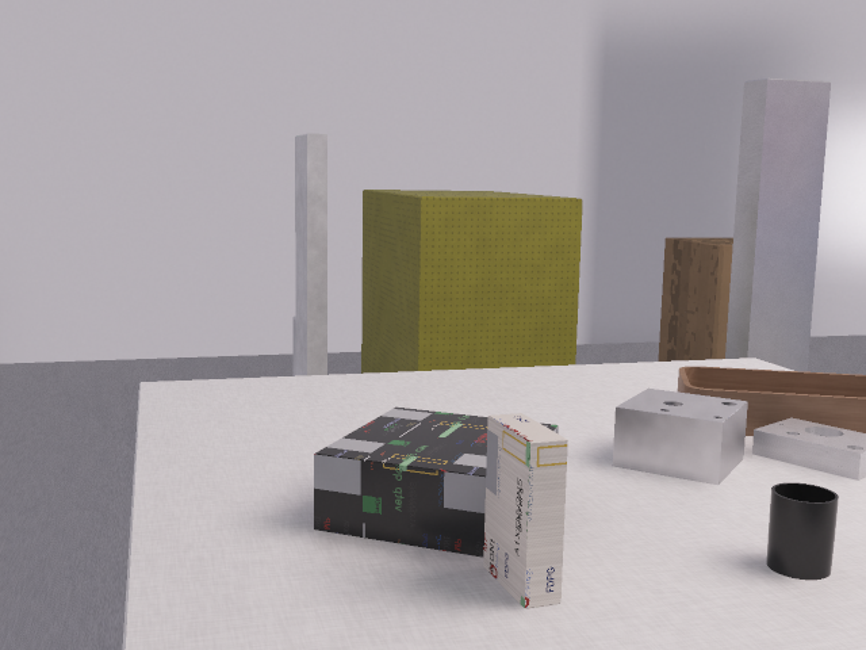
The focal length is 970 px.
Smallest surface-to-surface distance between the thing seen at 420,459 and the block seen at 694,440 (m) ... 0.112
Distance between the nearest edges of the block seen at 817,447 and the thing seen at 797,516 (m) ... 0.237
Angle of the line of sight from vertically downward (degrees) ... 81
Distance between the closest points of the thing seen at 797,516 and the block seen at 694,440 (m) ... 0.173
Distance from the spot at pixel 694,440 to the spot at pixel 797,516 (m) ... 0.231
